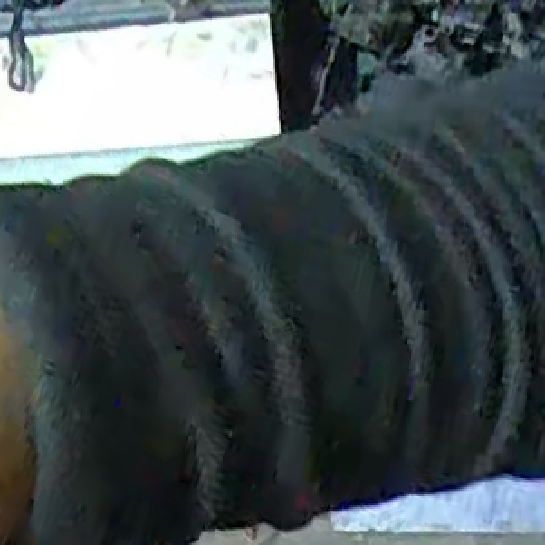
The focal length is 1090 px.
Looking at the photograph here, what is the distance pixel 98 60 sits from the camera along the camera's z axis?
125.5 centimetres

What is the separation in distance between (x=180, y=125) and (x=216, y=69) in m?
0.115

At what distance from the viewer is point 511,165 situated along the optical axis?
0.189 meters

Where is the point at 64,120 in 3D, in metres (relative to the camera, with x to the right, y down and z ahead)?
(-0.258, -0.188, 1.327)

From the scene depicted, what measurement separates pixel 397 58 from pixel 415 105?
0.059 m

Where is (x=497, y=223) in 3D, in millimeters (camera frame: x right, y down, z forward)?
(37, -8, 182)

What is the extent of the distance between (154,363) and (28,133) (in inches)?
48.61

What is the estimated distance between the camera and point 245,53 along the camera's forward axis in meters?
1.219

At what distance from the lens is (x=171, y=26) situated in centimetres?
121.8

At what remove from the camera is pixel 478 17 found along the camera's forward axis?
4.310ft

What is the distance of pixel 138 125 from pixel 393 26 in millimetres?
327

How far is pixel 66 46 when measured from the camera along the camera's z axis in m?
1.251

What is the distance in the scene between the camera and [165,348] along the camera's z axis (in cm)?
14.0

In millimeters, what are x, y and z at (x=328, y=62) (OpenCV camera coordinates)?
(66, -249, 1286)

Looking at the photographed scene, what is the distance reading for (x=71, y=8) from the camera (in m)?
1.269

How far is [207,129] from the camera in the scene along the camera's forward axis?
1.340 meters
